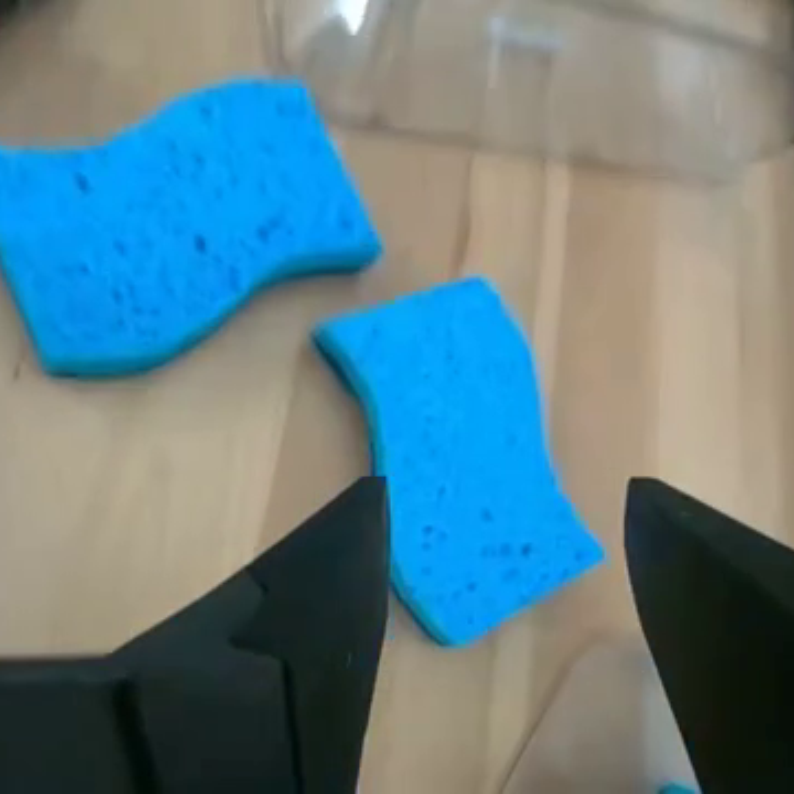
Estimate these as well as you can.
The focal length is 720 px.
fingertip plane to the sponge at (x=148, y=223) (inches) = 5
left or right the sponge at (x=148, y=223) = left
